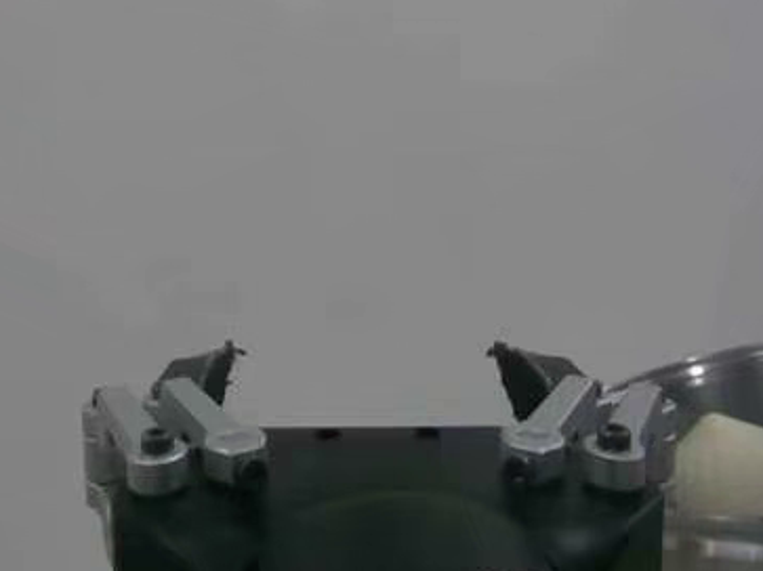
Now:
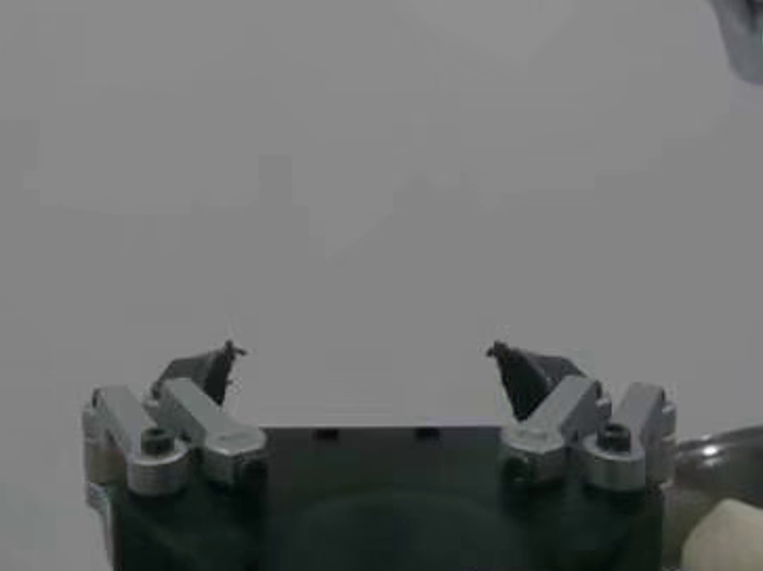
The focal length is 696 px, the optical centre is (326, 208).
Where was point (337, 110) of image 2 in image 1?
[333, 55]
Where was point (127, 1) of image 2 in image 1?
out of view
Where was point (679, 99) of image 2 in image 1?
[672, 36]
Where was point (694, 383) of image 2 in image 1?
[685, 314]
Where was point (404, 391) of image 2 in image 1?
[405, 328]
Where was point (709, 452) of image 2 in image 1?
[695, 372]
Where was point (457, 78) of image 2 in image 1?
[451, 21]
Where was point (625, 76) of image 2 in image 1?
[618, 14]
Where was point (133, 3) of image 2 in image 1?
out of view
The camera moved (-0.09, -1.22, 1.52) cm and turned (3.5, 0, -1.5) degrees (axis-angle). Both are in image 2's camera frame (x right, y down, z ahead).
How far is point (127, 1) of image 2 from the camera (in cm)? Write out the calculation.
In image 1: out of view, so can't triangulate
Depth ~ 61.3 cm
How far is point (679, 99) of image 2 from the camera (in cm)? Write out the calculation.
In image 1: (672, 36)
Lens distortion: small
Corrected for the turn = (672, 36) rotated by (-3.5, 0, 1.5) degrees = (671, 89)
Shift in y = 89 - 99 = -10 px
Pixels from centre = 89 - 208 = -119 px
Depth = (focal length * move down - pixels from centre * move ahead) / shift = (696 * (-1.22) - (-119) * 1.52) / (-10) = (-849.12 - (-180.88)) / (-10) = -668.24 / (-10) = 66.8 cm
